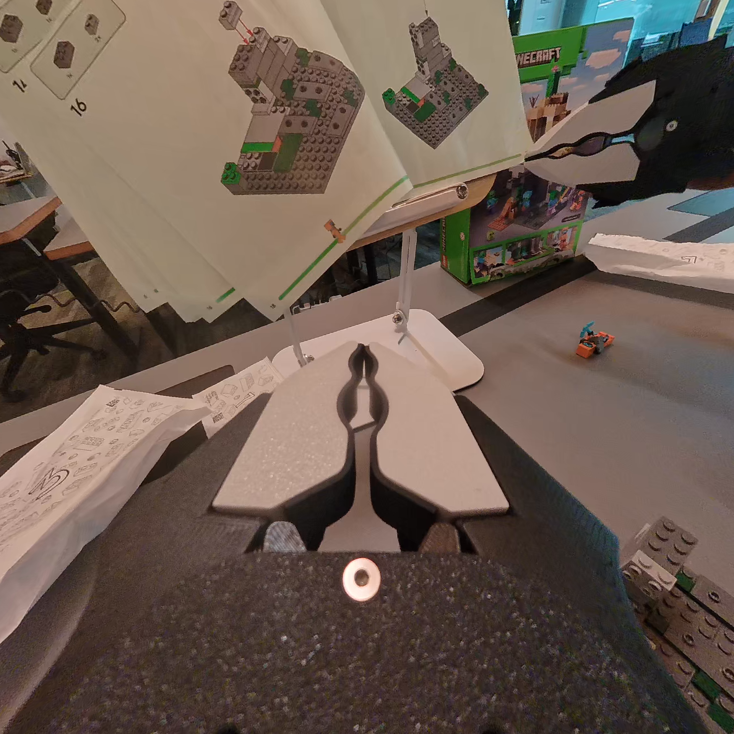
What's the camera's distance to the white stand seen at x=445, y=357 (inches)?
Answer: The camera sees the white stand seen at x=445, y=357 at a depth of 14.3 inches.
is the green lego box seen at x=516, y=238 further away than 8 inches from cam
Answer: yes
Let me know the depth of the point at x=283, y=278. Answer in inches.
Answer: Relative to the camera, the point at x=283, y=278 sits at a depth of 7.6 inches.
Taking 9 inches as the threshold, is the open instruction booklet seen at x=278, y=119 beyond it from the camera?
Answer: no
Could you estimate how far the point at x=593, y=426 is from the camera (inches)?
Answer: In this image, the depth of the point at x=593, y=426 is roughly 10.8 inches.
